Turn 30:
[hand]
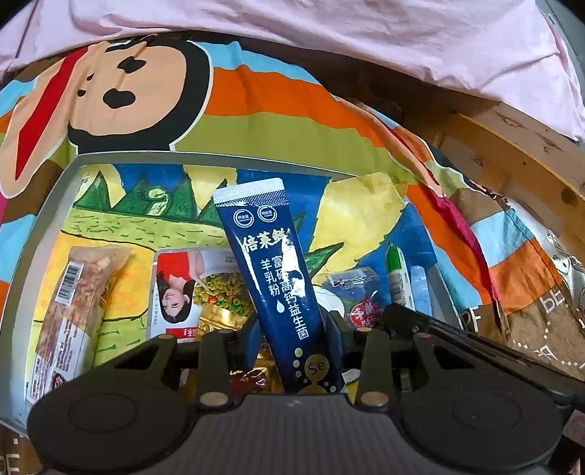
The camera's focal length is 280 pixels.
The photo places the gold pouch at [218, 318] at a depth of 16.6 centimetres.
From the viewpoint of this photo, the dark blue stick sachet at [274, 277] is 14.8 centimetres away.
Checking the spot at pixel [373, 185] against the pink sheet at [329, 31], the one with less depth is the spot at pixel [373, 185].
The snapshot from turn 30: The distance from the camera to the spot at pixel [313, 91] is 35.3 centimetres.
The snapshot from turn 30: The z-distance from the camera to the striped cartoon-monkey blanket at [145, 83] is 27.1 centimetres.
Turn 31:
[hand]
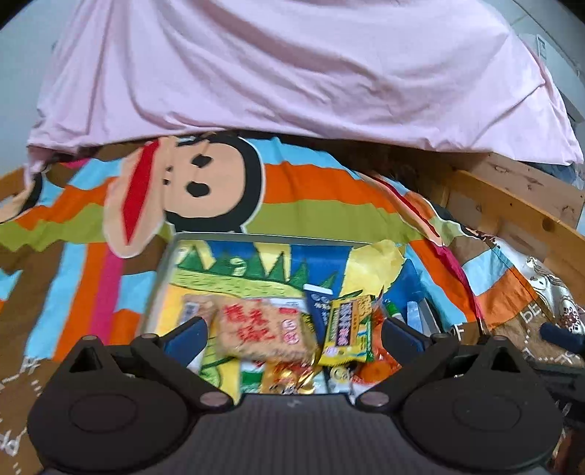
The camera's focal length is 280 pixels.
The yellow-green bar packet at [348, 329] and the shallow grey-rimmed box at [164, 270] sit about 25.2 centimetres from each other.
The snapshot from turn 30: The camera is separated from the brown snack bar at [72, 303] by 13.1 centimetres.
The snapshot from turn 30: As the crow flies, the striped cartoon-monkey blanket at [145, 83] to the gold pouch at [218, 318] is 30.7 centimetres.
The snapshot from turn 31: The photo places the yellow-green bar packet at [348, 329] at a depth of 28.6 centimetres.
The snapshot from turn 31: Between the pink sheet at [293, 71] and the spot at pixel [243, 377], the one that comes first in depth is the spot at pixel [243, 377].
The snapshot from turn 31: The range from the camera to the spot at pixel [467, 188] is 54.6 centimetres.
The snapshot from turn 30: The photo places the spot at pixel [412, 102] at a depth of 55.5 centimetres.
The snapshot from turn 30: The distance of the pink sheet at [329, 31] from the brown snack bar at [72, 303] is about 47.5 centimetres.
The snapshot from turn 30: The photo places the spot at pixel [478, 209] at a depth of 31.3 centimetres.
